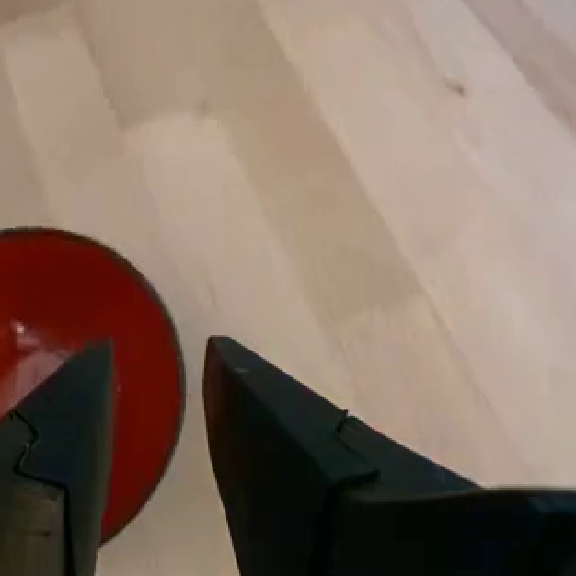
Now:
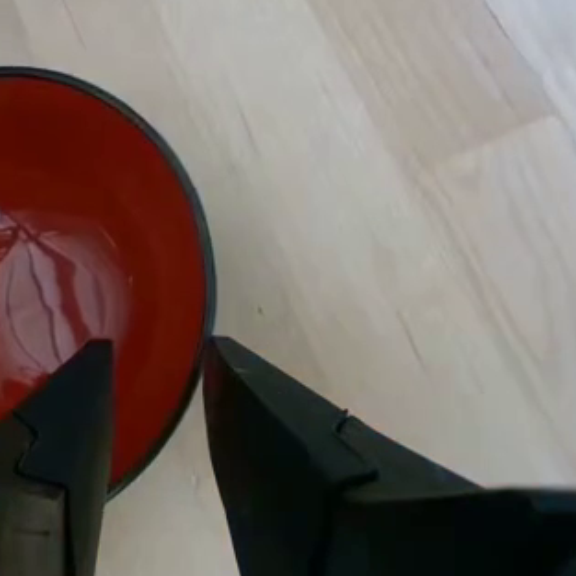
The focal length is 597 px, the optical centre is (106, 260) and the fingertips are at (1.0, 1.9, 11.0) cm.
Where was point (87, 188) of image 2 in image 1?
[96, 321]
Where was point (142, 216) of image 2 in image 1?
[136, 343]
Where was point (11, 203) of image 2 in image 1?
[35, 327]
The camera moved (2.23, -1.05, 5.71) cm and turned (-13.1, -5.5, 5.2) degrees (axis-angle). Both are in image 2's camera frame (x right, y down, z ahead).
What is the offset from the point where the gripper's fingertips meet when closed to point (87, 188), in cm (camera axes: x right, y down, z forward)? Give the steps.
Same point in image 1: (96, 321)
Lens distortion: small
With the camera's turn undone = (96, 321) rotated by (13.1, 5.5, -5.2) degrees = (153, 182)
Parallax in x = 153 - 87 = 66 px
Pixels from centre = 153 - 106 = 47 px
Depth = (focal length * move right - pixels from centre * move ahead) / parallax = (597 * 2.23 - 47 * 5.71) / 66 = (1331.31 - 268.37) / 66 = 1062.94 / 66 = 16.1 cm
Right of the camera = (x - centre x) * depth / focal length = (87 - 106) * 16.1 / 597 = -0.5 cm
Down from the camera = (y - centre y) * depth / focal length = (188 - 260) * 16.1 / 597 = -1.9 cm
From the fingertips = (right, down, depth) - fingertips = (-0.5, -1.9, 16.1) - (1.0, 1.9, 11.0) = (-1.5, -3.8, 5.1) cm
Would closing now pinch that exact spot? no
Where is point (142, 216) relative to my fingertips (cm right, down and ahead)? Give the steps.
Same point in image 1: (136, 343)
Lens distortion: small
With the camera's turn undone = (136, 343) rotated by (13.1, 5.5, -5.2) degrees = (195, 200)
Parallax in x = 195 - 142 = 53 px
Pixels from centre = 195 - 106 = 89 px
Depth = (focal length * move right - pixels from centre * move ahead) / parallax = (597 * 2.23 - 89 * 5.71) / 53 = (1331.31 - 508.19) / 53 = 823.12 / 53 = 15.5 cm
Right of the camera = (x - centre x) * depth / focal length = (142 - 106) * 15.5 / 597 = 0.9 cm
Down from the camera = (y - centre y) * depth / focal length = (216 - 260) * 15.5 / 597 = -1.1 cm
From the fingertips = (right, down, depth) - fingertips = (0.9, -1.1, 15.5) - (1.0, 1.9, 11.0) = (-0.1, -3.0, 4.5) cm
Would closing now pinch that exact spot? no
